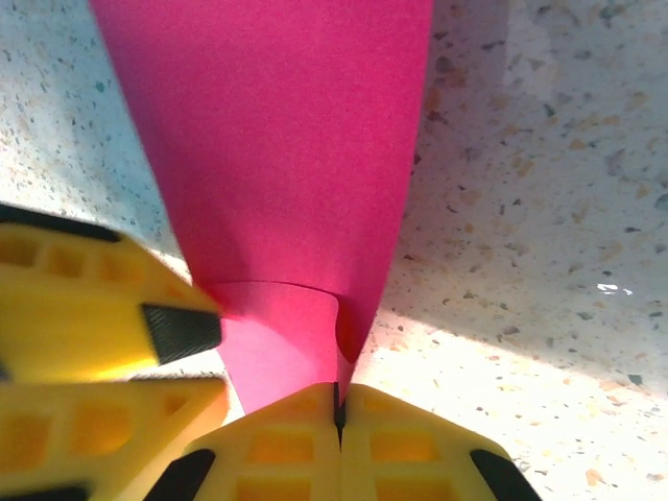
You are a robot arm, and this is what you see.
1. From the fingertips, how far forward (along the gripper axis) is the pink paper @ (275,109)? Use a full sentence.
Depth-wise, along the approach, the pink paper @ (275,109) lies in front of the fingers by 1.2 inches.
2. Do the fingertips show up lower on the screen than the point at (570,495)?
No.
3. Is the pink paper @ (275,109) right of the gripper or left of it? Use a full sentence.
Relative to the end effector, the pink paper @ (275,109) falls on the left.
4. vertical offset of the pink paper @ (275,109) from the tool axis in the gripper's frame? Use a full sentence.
Relative to where the jaws point in the wrist view, the pink paper @ (275,109) is 2.4 inches up.
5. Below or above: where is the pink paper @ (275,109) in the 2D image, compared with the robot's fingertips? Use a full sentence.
In the 2D image, the pink paper @ (275,109) is above the robot's fingertips.
